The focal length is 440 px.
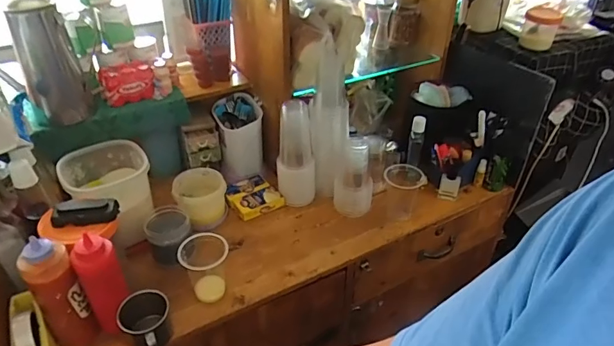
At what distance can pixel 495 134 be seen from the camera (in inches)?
42.88

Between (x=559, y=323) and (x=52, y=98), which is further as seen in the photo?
(x=52, y=98)

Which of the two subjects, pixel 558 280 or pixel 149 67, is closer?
pixel 558 280

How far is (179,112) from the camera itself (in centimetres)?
108.8

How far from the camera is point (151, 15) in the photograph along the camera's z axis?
4.149ft

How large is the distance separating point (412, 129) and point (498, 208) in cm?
33.0

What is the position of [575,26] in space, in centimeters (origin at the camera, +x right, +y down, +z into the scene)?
(73.6, -40.1, 122.1)

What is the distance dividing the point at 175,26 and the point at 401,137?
663 mm

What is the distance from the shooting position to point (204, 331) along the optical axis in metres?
0.82

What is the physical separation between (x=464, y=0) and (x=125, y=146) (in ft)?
2.89

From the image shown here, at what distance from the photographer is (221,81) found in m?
1.15

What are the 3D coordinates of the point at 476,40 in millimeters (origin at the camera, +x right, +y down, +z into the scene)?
(458, -358, 1199)

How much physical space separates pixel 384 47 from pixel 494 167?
1.471ft

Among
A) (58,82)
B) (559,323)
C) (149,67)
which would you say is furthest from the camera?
(149,67)

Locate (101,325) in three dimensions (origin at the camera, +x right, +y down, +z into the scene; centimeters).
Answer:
(-36.4, 26.9, 78.7)

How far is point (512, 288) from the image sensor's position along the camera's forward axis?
0.941 feet

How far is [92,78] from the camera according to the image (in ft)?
3.38

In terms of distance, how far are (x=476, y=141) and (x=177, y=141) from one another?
0.74 metres

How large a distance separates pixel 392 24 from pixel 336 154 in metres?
0.41

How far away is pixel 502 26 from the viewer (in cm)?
122.6

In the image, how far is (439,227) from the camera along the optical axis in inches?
42.37

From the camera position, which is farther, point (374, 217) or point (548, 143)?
point (548, 143)

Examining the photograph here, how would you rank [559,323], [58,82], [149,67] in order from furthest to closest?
[149,67] → [58,82] → [559,323]
